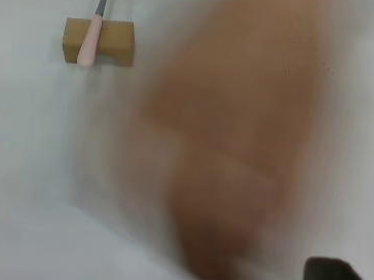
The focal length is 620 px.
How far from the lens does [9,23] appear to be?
610 millimetres

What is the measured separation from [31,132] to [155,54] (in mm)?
143

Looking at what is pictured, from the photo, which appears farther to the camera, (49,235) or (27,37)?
(27,37)

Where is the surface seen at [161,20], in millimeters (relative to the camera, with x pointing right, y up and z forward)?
(-25, 121, 624)

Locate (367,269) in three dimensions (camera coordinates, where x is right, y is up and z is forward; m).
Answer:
(0.142, -0.102, 0.513)

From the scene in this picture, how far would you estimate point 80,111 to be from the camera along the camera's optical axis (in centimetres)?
56.7

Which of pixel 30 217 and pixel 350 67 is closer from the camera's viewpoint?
pixel 30 217

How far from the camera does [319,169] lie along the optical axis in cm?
55.4

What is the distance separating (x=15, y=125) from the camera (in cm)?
55.5

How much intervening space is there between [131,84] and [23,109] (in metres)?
0.103

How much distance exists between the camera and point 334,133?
573mm

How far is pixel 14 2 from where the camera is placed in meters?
0.623

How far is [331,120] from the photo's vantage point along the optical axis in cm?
57.9

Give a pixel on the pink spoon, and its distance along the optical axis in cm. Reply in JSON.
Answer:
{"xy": [91, 36], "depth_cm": 56.6}

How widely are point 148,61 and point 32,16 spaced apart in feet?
0.421

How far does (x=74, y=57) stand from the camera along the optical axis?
586mm

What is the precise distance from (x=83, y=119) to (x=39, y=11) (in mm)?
136
